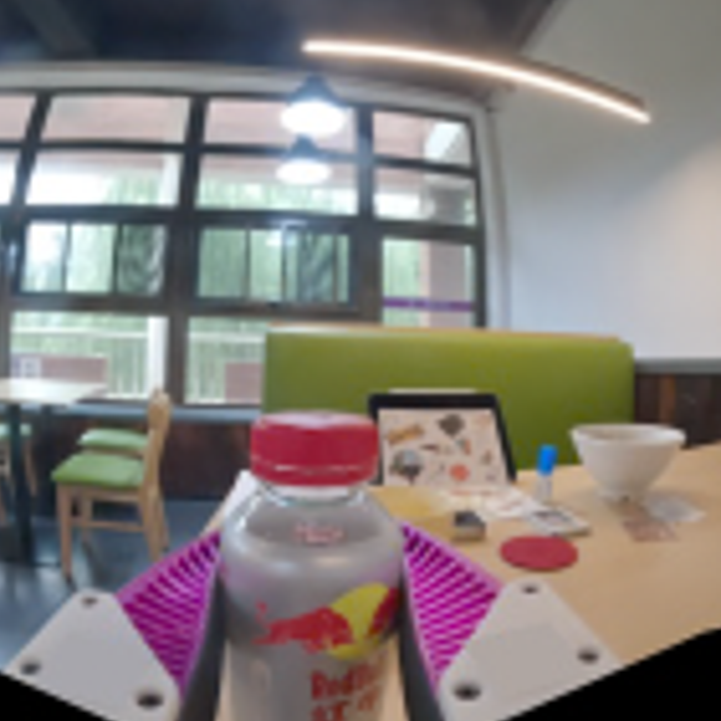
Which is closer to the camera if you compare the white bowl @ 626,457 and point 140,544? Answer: the white bowl @ 626,457
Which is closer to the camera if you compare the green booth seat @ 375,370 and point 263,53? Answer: the green booth seat @ 375,370
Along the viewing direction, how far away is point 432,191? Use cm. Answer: 341.2 centimetres
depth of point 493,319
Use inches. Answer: 132.9 inches
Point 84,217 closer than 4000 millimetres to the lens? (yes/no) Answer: yes
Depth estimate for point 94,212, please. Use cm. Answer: 270.8 centimetres
